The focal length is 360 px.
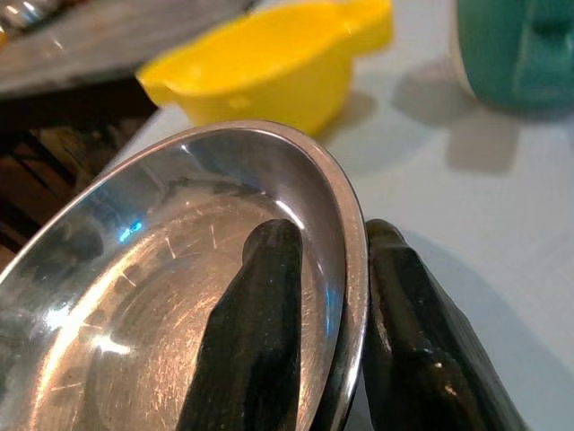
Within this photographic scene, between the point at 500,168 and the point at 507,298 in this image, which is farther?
the point at 500,168

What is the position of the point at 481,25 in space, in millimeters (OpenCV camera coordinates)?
(74, -71, 139)

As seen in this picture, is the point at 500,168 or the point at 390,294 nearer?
the point at 390,294

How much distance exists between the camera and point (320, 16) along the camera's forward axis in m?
0.20

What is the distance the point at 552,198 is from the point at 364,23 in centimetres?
10.2

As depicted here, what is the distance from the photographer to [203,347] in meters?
0.06

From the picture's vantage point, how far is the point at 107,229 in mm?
174

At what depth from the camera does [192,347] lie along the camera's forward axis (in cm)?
13.0

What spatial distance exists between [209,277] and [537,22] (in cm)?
14.6

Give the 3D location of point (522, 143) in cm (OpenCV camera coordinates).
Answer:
(9.8, -2.8, 15.2)

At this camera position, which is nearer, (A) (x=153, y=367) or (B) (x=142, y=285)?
(A) (x=153, y=367)

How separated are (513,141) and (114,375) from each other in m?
0.19

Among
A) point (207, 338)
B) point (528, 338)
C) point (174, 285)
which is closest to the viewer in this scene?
point (207, 338)

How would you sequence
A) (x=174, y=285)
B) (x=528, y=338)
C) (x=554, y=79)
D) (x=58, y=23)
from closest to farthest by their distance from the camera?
(x=528, y=338) → (x=554, y=79) → (x=174, y=285) → (x=58, y=23)

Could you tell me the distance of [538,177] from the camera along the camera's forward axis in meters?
0.14

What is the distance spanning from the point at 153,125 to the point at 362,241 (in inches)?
9.80

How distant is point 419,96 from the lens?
0.20 m

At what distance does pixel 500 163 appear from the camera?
5.83 inches

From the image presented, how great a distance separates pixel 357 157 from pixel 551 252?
86 mm

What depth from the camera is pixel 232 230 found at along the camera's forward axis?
156 mm

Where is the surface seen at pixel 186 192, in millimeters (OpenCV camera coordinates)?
(-48, -9, 172)

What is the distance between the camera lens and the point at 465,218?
135 millimetres

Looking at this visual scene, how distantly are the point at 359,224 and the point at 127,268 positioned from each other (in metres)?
0.13
